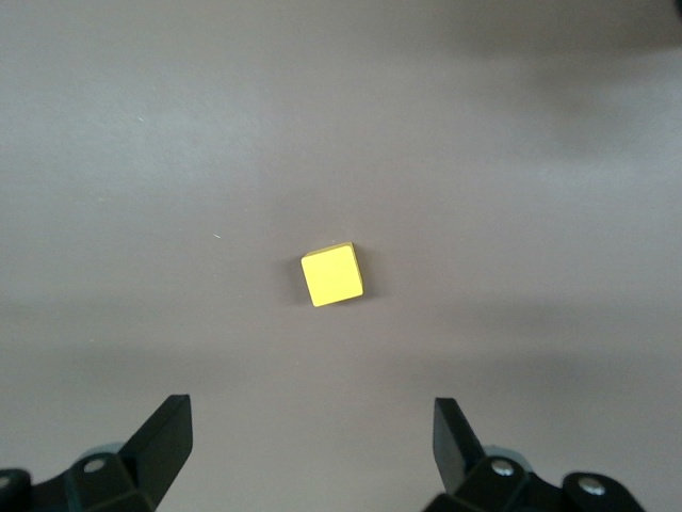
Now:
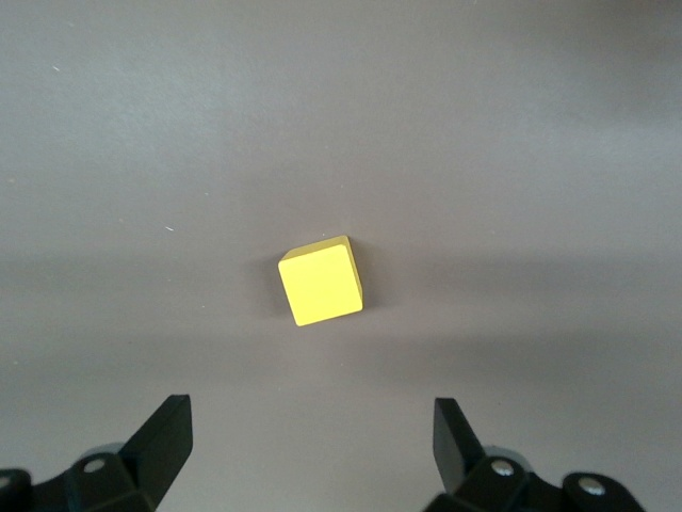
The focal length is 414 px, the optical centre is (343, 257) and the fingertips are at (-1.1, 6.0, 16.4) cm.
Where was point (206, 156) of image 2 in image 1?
[247, 182]
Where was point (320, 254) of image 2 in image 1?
[331, 253]
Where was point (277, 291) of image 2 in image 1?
[298, 283]
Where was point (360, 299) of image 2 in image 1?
[361, 286]
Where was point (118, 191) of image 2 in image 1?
[180, 208]
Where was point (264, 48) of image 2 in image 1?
[292, 105]
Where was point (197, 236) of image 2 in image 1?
[238, 242]
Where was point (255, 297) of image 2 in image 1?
[280, 288]
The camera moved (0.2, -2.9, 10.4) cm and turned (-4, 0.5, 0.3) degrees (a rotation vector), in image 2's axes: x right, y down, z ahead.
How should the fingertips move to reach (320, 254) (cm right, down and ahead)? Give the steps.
In image 1: (331, 253)
Lens distortion: small
Without the rotation = (331, 253) rotated by (4, -0.5, -0.3) degrees = (327, 224)
Disparity in y = 224 - 254 = -30 px
Pixels from centre = 224 - 257 = -33 px
Depth = (focal length · move down - pixels from centre · move ahead) / disparity = (414 · (-2.9) - (-33) · 10.4) / (-30) = (-1200.6 - (-343.2)) / (-30) = -857.4 / (-30) = 28.6 cm
Right of the camera = (x - centre x) · depth / focal length = (320 - 343) · 28.6 / 414 = -1.6 cm
Down from the camera = (y - centre y) · depth / focal length = (254 - 257) · 28.6 / 414 = -0.2 cm
Offset = (right, down, depth) - fingertips = (-1.6, -0.2, 28.6) - (-1.1, 6.0, 16.4) = (-0.5, -6.2, 12.2) cm
Would closing now pinch that exact spot? no
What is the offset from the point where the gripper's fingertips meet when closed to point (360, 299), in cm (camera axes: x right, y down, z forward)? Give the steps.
In image 1: (361, 286)
Lens distortion: small
Without the rotation = (361, 286) rotated by (4, -0.5, -0.3) degrees = (357, 257)
Disparity in y = 257 - 299 = -42 px
Pixels from centre = 257 - 257 = 0 px
Depth = (focal length · move down - pixels from centre · move ahead) / disparity = (414 · (-2.9) - 0 · 10.4) / (-42) = (-1200.6 - 0) / (-42) = -1200.6 / (-42) = 28.6 cm
Right of the camera = (x - centre x) · depth / focal length = (360 - 343) · 28.6 / 414 = 1.2 cm
Down from the camera = (y - centre y) · depth / focal length = (299 - 257) · 28.6 / 414 = 2.9 cm
Offset = (right, down, depth) - fingertips = (1.2, 2.9, 28.6) - (-1.1, 6.0, 16.4) = (2.3, -3.1, 12.2) cm
Would closing now pinch that exact spot? no
